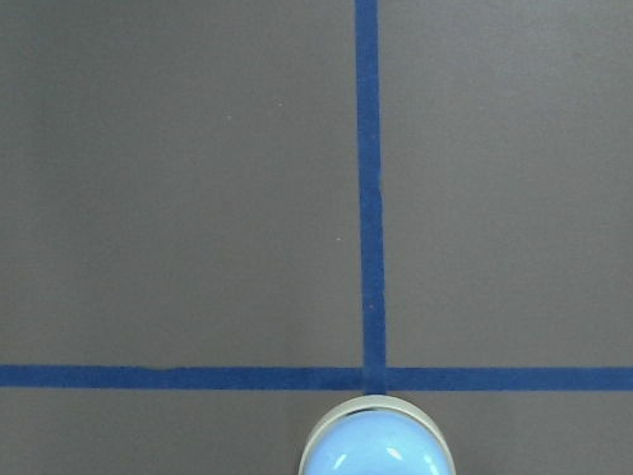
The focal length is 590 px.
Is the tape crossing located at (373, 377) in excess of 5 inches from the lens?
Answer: Yes.
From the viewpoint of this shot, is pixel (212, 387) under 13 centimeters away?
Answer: No.
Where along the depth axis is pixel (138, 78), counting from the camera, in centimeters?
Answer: 26.7 centimeters.
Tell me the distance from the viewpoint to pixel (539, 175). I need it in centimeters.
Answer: 25.1 centimeters.
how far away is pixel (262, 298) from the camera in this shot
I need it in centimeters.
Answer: 26.0 centimeters.
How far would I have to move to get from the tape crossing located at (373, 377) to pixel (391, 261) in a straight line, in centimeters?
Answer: 5.0 centimeters.
